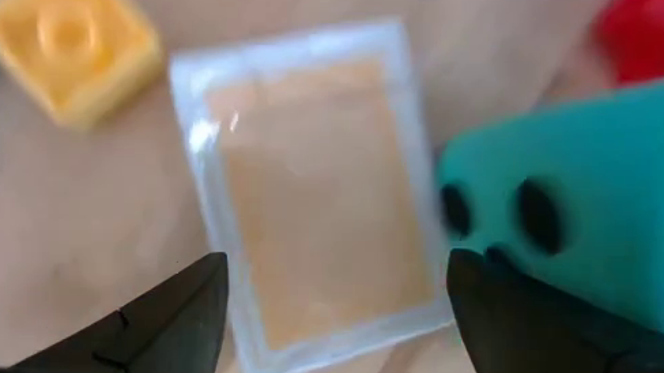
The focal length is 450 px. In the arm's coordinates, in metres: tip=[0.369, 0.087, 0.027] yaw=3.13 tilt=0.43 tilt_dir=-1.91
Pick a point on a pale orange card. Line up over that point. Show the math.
Pale orange card: at (316, 203)
Going straight down, the gripper lands at: (325, 265)
Offset right in the picture ≈ -0.003 m
Offset up in the picture ≈ 0.020 m
Picture right, in the arm's axes = (cos(yaw), sin(yaw)) = (cos(3.13), sin(3.13)) = (-1.000, 0.012)
Picture up, in the arm's axes = (-sin(yaw), cos(yaw)) = (-0.012, -1.000)
Move = offset right × picture right + offset up × picture up = -0.003 × (-1.000, 0.012) + 0.020 × (-0.012, -1.000) = (0.003, -0.020) m
New position = tip + move = (0.369, 0.087) + (0.003, -0.020) = (0.372, 0.067) m
Length of the move = √(0.003² + (-0.020)²) = 0.02022 m
Lined up already (within 0.02 m)? 0.02022 ≥ 0.02, so no
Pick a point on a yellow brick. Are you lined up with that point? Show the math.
Yellow brick: at (64, 33)
Going straight down, the gripper lands at: (325, 265)
Offset right in the picture ≈ -0.071 m
Offset up in the picture ≈ 0.060 m
Picture right, in the arm's axes = (cos(yaw), sin(yaw)) = (cos(3.13), sin(3.13)) = (-1.000, 0.012)
Picture up, in the arm's axes = (-sin(yaw), cos(yaw)) = (-0.012, -1.000)
Move = offset right × picture right + offset up × picture up = -0.071 × (-1.000, 0.012) + 0.060 × (-0.012, -1.000) = (0.070, -0.061) m
New position = tip + move = (0.369, 0.087) + (0.070, -0.061) = (0.439, 0.026) m
Length of the move = √(0.070² + (-0.061)²) = 0.093 m
Lined up (within 0.02 m)? 0.093 ≥ 0.02, so no
